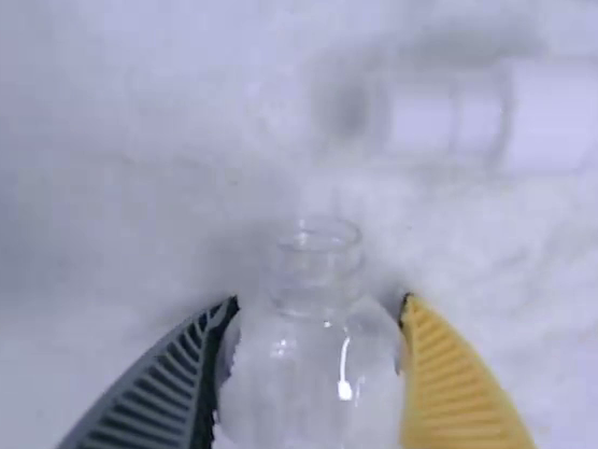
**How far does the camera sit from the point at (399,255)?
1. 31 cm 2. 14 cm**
2.

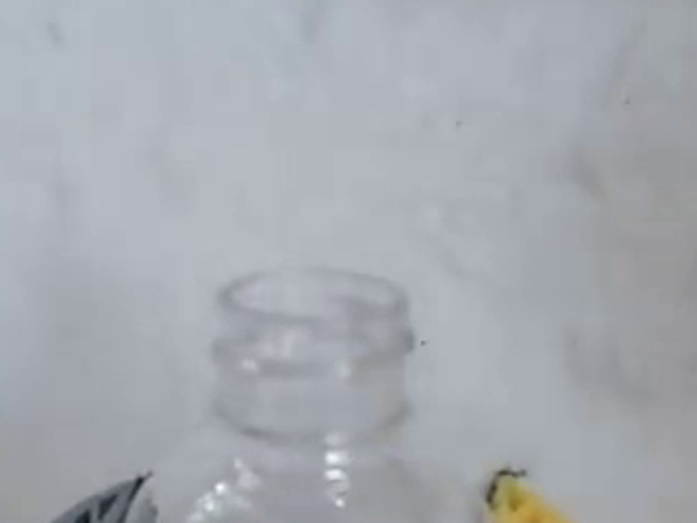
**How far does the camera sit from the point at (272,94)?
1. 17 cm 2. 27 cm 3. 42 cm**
1.

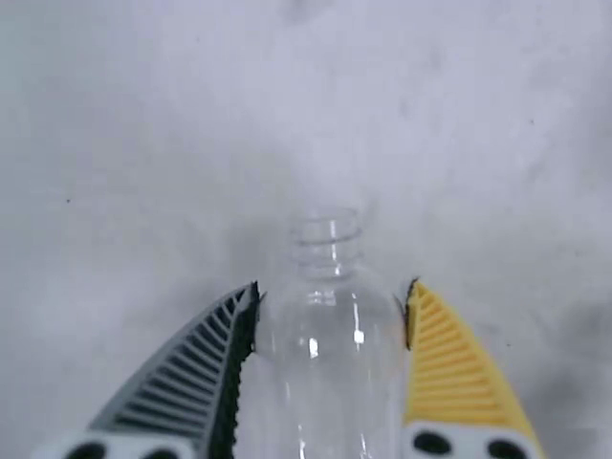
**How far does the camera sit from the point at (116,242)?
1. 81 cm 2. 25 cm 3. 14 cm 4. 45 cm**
3.

